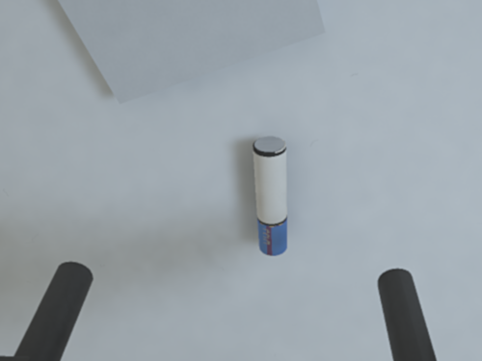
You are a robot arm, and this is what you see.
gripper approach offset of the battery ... 2.8 cm.
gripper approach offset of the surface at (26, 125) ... 3.6 cm.
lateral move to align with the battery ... Right by 1.0 cm.
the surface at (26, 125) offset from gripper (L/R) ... Left by 6.6 cm.
